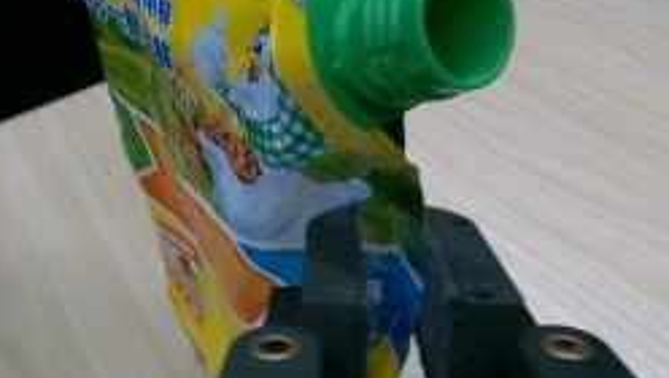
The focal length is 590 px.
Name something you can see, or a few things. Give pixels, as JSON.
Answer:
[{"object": "green spout", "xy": [416, 25]}]

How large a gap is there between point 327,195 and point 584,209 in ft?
0.753

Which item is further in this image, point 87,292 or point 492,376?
point 87,292

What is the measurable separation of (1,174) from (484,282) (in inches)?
13.59

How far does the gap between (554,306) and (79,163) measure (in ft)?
0.897

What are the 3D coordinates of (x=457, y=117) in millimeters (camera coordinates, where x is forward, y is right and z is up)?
(358, 74, 43)

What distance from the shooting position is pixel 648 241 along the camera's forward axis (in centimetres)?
28.0

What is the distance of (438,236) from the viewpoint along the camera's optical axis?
93mm

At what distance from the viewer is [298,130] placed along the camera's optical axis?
0.097m

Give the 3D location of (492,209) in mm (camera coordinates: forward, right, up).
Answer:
(302, 81, -11)

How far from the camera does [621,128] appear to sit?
1.123 feet

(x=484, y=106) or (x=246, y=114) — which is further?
(x=484, y=106)

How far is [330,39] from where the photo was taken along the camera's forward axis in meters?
0.097

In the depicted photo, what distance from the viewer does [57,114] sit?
0.387 metres

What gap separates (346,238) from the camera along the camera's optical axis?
0.092 m

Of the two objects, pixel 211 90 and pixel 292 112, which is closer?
pixel 292 112

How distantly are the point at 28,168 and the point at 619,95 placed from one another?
36.2 centimetres

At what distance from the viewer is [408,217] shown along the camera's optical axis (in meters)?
0.096
